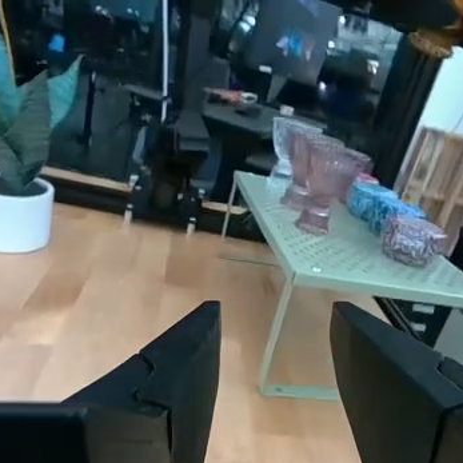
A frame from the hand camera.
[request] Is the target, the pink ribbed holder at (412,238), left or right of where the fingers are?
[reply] Right, no doubt.
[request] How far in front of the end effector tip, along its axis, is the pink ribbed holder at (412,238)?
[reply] The pink ribbed holder at (412,238): 31.1 centimeters.
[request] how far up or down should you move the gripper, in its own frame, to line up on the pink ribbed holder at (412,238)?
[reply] Shift 8.5 centimeters down.
